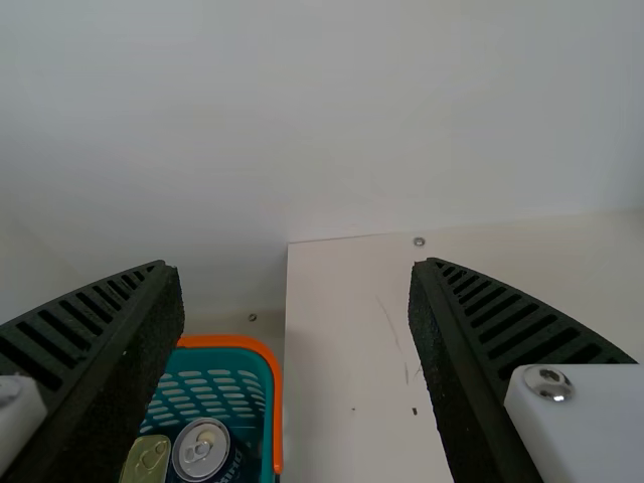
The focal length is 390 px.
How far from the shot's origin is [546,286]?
434 millimetres

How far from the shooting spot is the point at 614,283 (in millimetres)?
427

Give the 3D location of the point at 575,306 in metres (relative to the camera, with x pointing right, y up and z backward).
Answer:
(0.270, -0.076, -0.415)

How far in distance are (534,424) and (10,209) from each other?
573 millimetres

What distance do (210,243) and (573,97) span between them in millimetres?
439

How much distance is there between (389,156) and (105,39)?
286mm

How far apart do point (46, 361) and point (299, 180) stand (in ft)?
1.25

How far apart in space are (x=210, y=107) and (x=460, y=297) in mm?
344

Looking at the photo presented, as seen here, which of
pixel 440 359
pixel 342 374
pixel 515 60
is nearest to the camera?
pixel 440 359

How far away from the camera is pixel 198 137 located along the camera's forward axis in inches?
15.84

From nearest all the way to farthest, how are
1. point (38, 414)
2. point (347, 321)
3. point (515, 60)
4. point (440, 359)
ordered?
point (38, 414) < point (440, 359) < point (515, 60) < point (347, 321)

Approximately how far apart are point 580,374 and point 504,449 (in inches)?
0.76

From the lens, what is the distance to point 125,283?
105 millimetres

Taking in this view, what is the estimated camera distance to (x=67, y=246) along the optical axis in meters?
0.52

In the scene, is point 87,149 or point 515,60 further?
point 87,149

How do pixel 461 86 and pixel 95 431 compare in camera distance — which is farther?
pixel 461 86

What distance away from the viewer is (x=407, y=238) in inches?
19.74

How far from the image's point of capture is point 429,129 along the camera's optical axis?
0.40 meters

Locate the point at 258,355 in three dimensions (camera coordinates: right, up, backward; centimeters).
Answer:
(-6.1, -11.5, -37.6)

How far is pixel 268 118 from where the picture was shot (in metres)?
0.39

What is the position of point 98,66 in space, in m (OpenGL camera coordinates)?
(-0.200, 0.151, -0.348)

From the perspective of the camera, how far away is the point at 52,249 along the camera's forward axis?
516 millimetres

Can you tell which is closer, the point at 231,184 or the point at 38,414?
the point at 38,414
